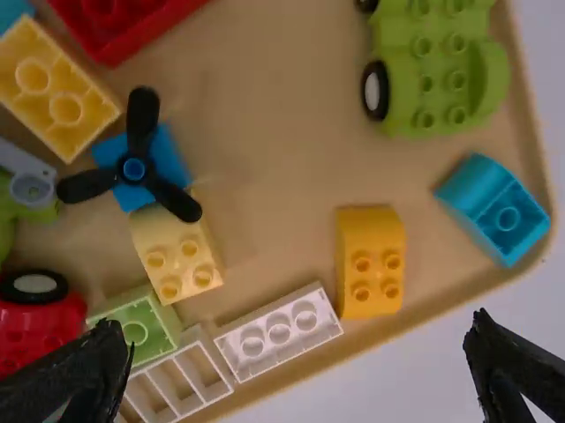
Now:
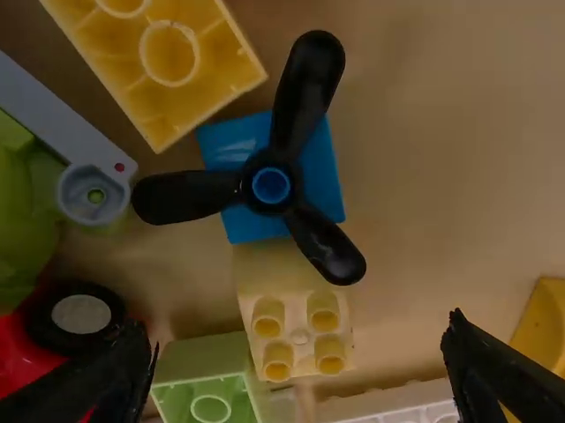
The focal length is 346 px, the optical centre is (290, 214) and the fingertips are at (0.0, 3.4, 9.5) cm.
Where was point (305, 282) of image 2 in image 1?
[175, 230]
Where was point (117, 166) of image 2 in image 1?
[44, 172]
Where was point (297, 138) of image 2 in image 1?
[143, 141]
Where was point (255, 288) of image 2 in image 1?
[145, 239]
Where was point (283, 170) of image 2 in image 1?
[138, 158]
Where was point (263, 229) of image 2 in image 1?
[139, 198]
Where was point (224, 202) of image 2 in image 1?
[110, 183]
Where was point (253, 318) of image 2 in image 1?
[146, 257]
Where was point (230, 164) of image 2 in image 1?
[112, 162]
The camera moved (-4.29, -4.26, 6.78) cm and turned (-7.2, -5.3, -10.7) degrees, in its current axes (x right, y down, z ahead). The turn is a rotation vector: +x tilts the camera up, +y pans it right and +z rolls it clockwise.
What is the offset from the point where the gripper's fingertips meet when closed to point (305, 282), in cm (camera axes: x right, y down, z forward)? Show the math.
Same point in image 1: (175, 230)
Lens distortion: small
Corrected for the turn = (175, 230) rotated by (7.2, 5.3, 10.7) degrees = (212, 169)
Disparity in y = 169 − 282 = -113 px
Pixels from centre = 169 − 214 = -45 px
Depth = (focal length × move down − pixels from centre × move ahead) / disparity = (346 × (-4.26) − (-45) × 6.78) / (-113) = (-1473.96 − (-305.1)) / (-113) = -1168.86 / (-113) = 10.3 cm
Right of the camera = (x − centre x) × depth / focal length = (305 − 290) × 10.3 / 346 = 0.4 cm
Down from the camera = (y − centre y) × depth / focal length = (282 − 214) × 10.3 / 346 = 2.0 cm
Offset = (right, down, depth) − fingertips = (0.4, 2.0, 10.3) − (0.0, 3.4, 9.5) = (0.4, -1.4, 0.8) cm
Would the fingertips close on that exact spot? maybe
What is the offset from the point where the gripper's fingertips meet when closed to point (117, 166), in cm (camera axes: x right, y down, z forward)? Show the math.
Same point in image 1: (44, 172)
Lens distortion: small
Corrected for the turn = (44, 172) rotated by (7.2, 5.3, 10.7) degrees = (98, 90)
Disparity in y = 90 − 166 = -76 px
Pixels from centre = 90 − 214 = -124 px
Depth = (focal length × move down − pixels from centre × move ahead) / disparity = (346 × (-4.26) − (-124) × 6.78) / (-76) = (-1473.96 − (-840.72)) / (-76) = -633.24 / (-76) = 8.3 cm
Right of the camera = (x − centre x) × depth / focal length = (117 − 290) × 8.3 / 346 = -4.2 cm
Down from the camera = (y − centre y) × depth / focal length = (166 − 214) × 8.3 / 346 = -1.2 cm
Offset = (right, down, depth) − fingertips = (-4.2, -1.2, 8.3) − (0.0, 3.4, 9.5) = (-4.2, -4.6, -1.2) cm
Would the fingertips close on that exact spot? no
